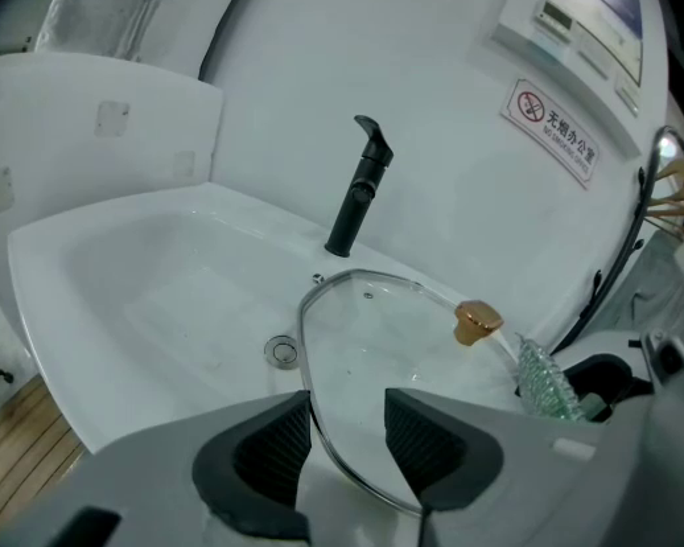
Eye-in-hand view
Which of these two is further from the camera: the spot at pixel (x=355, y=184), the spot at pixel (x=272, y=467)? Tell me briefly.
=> The spot at pixel (x=355, y=184), I'd say.
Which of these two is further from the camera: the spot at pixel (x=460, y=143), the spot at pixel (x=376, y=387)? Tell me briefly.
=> The spot at pixel (x=460, y=143), I'd say.
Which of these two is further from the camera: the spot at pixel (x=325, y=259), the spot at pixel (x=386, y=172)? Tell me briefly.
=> The spot at pixel (x=386, y=172), I'd say.
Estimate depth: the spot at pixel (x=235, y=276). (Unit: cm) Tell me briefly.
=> Roughly 32.1cm.
